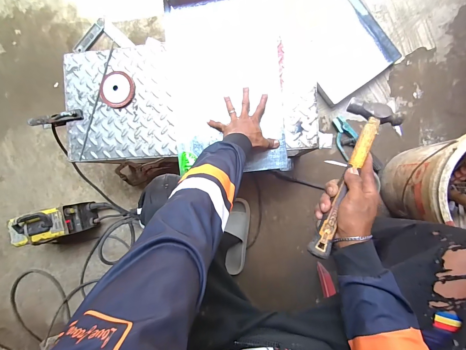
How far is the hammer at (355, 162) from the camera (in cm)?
41.9
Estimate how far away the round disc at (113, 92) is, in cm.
64.4
